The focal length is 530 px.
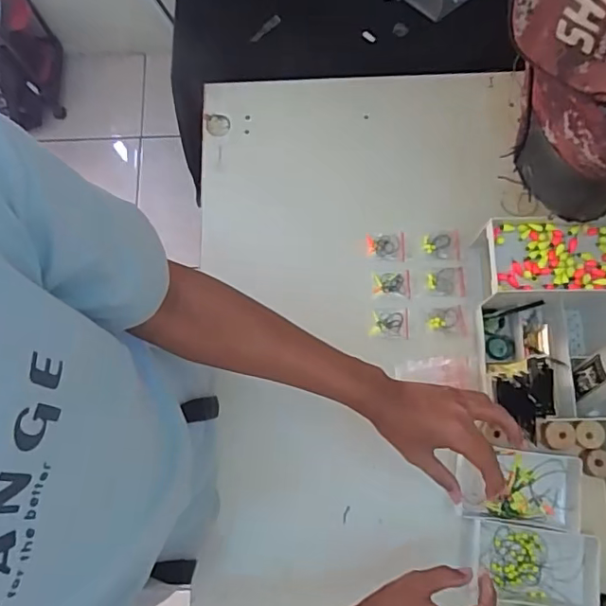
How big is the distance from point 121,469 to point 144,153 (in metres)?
1.323

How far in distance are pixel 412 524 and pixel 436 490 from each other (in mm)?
48

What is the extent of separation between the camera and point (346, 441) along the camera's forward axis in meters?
0.664

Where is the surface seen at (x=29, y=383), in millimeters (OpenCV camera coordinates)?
(-139, 41, 272)

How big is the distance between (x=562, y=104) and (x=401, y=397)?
313 mm

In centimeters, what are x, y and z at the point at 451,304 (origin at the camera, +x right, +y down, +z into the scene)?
(19.0, 0.2, 68.4)

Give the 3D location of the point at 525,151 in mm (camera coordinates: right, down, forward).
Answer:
(245, -168, 590)

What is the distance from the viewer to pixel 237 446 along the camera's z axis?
0.670 meters

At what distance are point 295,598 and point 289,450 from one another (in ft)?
0.541

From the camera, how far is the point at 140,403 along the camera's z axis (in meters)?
0.408

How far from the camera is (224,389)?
655 millimetres

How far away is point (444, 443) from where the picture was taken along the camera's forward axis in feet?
1.596

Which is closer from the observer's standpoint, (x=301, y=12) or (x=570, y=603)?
(x=570, y=603)

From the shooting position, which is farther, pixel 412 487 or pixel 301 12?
pixel 301 12

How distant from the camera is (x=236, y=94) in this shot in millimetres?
762

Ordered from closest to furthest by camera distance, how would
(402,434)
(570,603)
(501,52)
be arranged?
(402,434), (570,603), (501,52)

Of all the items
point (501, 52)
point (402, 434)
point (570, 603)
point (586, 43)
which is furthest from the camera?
point (501, 52)

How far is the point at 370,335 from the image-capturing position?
2.244 feet

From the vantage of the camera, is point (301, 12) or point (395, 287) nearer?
point (395, 287)

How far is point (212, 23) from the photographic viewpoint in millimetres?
793

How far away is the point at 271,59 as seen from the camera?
0.765 metres

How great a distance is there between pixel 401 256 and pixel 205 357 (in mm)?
338

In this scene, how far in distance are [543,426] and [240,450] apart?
0.369 metres
